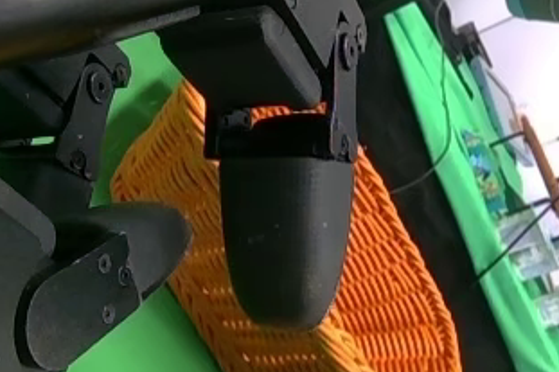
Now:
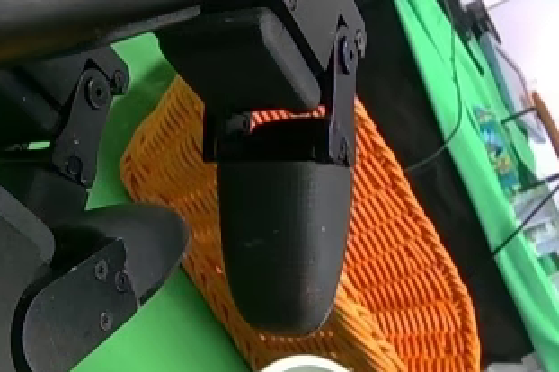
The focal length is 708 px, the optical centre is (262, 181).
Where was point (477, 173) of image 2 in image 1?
[464, 196]
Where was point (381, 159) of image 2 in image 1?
[369, 183]
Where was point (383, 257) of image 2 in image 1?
[368, 281]
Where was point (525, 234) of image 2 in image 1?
[510, 258]
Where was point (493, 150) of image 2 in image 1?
[480, 173]
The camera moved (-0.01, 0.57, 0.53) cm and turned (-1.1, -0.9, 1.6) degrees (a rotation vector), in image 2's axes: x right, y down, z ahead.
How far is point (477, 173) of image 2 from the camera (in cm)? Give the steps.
Match in image 1: (464, 196)
Lens distortion: small
Corrected for the turn = (464, 196) rotated by (1.1, 0.9, -1.6) degrees = (476, 177)
Disparity in y = 177 − 173 = 4 px, too small to triangulate
Estimated depth ≈ 95.4 cm
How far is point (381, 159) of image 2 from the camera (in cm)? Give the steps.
Match in image 1: (369, 183)
Lens distortion: small
Corrected for the turn = (369, 183) rotated by (1.1, 0.9, -1.6) degrees = (380, 166)
Disparity in y = 166 − 159 = 7 px, too small to triangulate
Estimated depth ≈ 48.3 cm
